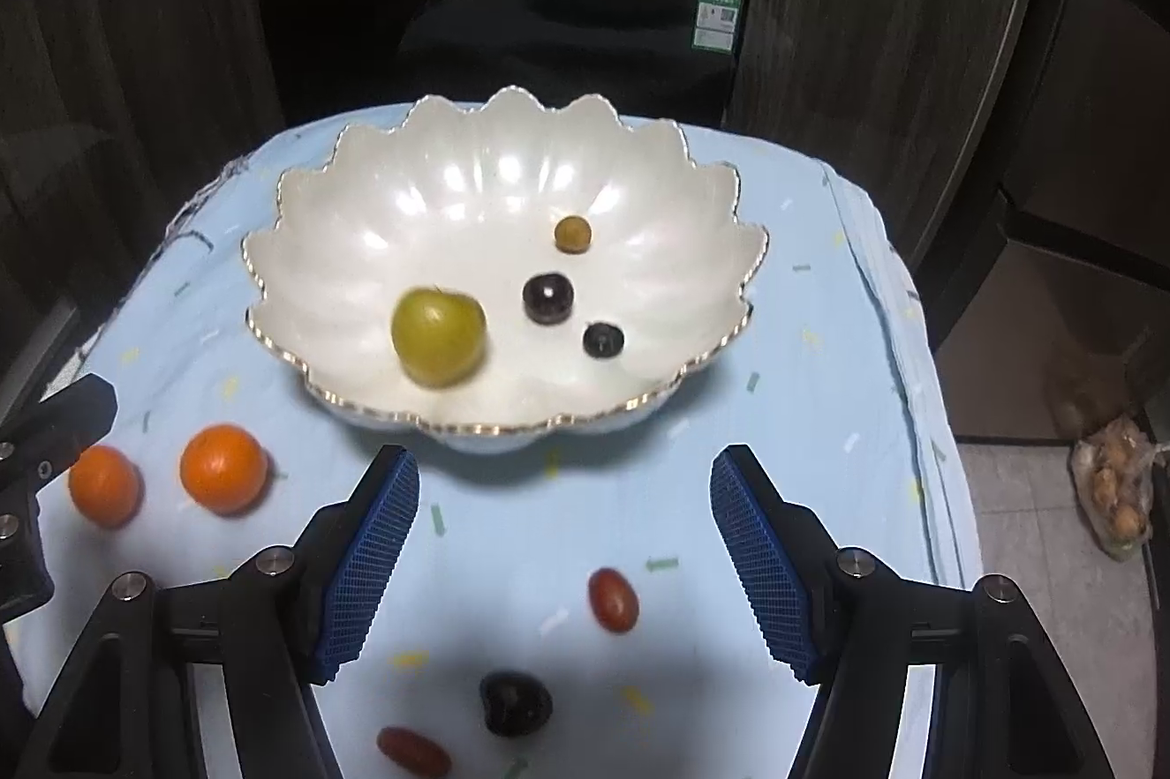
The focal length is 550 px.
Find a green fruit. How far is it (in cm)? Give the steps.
Pixel: (439, 336)
Edges: (438, 288), (438, 389)
Size in pixels = 389 - 288 = 101 px
True size ≈ 5.1 cm
Distance from the camera = focal length * true size / size in pixels = 550 * 5.1 / 101 = 27.8 cm
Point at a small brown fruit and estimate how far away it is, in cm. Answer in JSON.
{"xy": [572, 234], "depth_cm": 33.4}
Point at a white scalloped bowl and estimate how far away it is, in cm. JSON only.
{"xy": [379, 209], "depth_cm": 34.7}
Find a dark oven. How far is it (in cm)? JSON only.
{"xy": [503, 23], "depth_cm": 53.4}
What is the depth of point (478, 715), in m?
0.168
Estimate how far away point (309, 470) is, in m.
0.241
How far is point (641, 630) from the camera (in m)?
0.195
